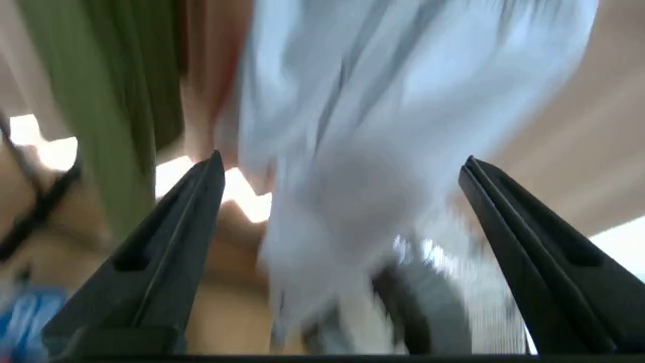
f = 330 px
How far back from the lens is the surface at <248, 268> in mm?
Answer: 977
